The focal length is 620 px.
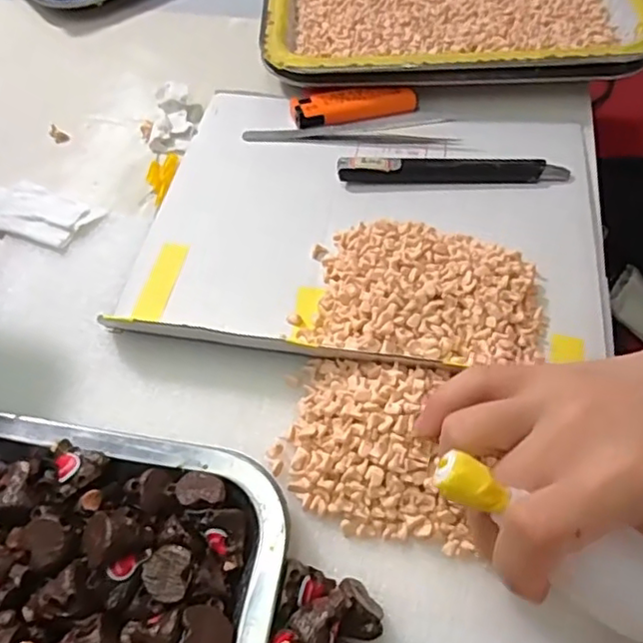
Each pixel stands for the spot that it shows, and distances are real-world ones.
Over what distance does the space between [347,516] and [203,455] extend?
0.065 meters

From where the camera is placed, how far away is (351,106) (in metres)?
0.396

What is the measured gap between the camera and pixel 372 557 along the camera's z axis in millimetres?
249

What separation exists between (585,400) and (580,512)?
0.045 meters

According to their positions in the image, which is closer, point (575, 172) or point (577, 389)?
point (577, 389)

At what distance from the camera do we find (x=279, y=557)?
23.3 centimetres

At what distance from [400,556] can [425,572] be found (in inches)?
0.44

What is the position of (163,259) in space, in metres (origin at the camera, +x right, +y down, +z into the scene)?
(-0.086, -0.034, 0.334)

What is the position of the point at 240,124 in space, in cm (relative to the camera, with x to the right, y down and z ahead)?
(-5.3, -12.8, 40.2)

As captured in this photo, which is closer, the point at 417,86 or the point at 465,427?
the point at 465,427

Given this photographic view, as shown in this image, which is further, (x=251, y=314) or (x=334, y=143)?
(x=334, y=143)

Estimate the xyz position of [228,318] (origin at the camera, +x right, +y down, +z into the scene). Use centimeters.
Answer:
(-4.8, -0.2, 31.5)

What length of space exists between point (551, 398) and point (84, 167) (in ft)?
1.040

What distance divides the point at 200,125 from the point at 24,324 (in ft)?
0.573

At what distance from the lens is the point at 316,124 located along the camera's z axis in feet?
1.282

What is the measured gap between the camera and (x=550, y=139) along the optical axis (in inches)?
15.13

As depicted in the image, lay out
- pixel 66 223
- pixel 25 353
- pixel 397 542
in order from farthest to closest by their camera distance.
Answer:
pixel 66 223, pixel 25 353, pixel 397 542

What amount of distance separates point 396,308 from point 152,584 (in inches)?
6.11

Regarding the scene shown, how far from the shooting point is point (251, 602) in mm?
225

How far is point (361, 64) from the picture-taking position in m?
0.388

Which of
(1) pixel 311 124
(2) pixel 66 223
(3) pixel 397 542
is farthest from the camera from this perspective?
(1) pixel 311 124

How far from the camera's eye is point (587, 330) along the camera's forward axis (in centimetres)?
35.4

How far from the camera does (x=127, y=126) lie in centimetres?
40.8
